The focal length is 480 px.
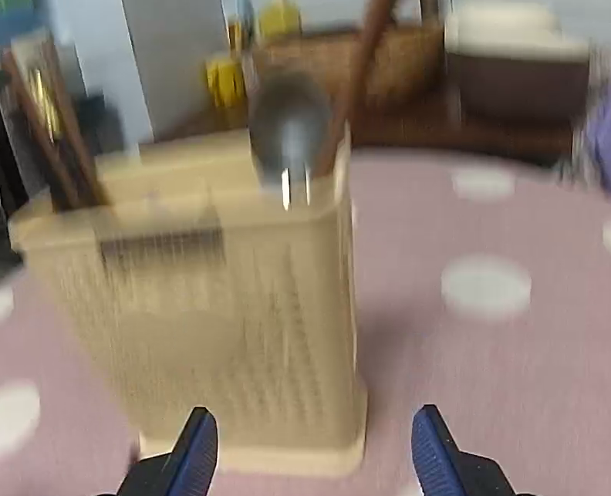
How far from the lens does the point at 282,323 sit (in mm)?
178

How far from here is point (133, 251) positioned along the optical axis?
16.9cm

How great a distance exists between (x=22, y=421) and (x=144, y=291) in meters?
0.214

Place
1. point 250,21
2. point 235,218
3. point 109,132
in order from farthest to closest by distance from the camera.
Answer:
point 250,21, point 109,132, point 235,218

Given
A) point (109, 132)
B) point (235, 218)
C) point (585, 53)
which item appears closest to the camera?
point (235, 218)

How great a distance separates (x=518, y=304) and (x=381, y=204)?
20.5 cm

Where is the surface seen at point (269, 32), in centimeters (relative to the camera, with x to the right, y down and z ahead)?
(-8.9, -53.4, 108.3)

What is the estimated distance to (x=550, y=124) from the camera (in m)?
0.642

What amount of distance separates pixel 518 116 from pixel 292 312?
61.5 cm

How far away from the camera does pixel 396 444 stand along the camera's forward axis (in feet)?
0.787

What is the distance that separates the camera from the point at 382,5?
162mm

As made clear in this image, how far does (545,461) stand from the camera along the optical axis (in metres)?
0.209

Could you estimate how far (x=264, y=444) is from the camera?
0.230 meters

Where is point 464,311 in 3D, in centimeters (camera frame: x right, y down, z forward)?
(11.4, 4.4, 32.7)

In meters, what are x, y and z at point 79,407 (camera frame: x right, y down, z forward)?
(-0.163, 0.110, 0.298)

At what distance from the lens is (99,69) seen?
0.903m

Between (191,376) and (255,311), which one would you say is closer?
(255,311)

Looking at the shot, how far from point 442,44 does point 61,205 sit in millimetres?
766

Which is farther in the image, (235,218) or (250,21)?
(250,21)

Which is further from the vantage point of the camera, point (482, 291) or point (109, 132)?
point (109, 132)

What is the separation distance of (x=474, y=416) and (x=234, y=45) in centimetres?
111.7

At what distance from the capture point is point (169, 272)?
172 millimetres

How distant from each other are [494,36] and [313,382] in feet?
1.937
